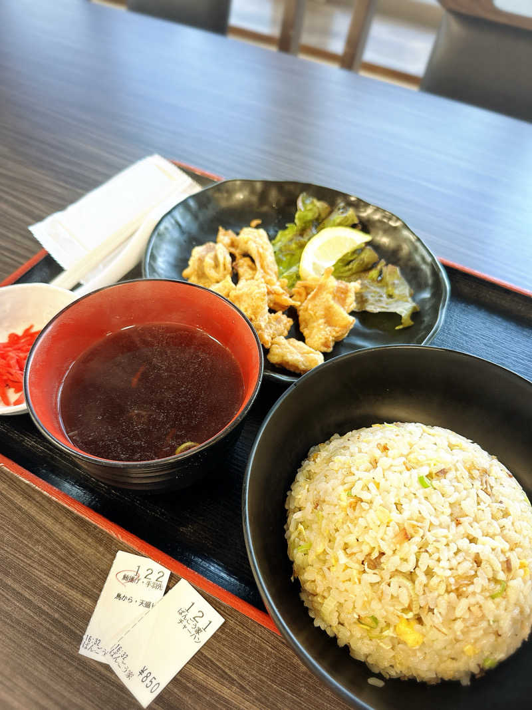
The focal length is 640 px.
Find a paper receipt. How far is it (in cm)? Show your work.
Location: (124, 601)
Edge pixels: (86, 655), (150, 560)
Apparent span = sqrt((150 - 86)^2 + (655 - 560)^2) = 115 px
Real span ≈ 5.4 cm
Distance = focal length * real span / apparent span = 640 * 5.4 / 115 = 30.1 cm
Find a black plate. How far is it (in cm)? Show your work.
Location: (274, 218)
Edge pixels: (166, 213), (447, 297)
Apparent span = sqrt((447 - 166)^2 + (297 - 213)^2) = 293 px
Real span ≈ 20.4 cm
Distance = focal length * real span / apparent span = 640 * 20.4 / 293 = 44.6 cm
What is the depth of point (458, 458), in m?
0.318
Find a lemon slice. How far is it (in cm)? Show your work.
Location: (329, 248)
Edge pixels: (299, 268), (359, 229)
Apparent span = sqrt((359 - 299)^2 + (268 - 229)^2) = 72 px
Real span ≈ 5.0 cm
Distance = focal length * real span / apparent span = 640 * 5.0 / 72 = 44.4 cm
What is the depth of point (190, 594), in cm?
30.6
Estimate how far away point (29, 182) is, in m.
0.513
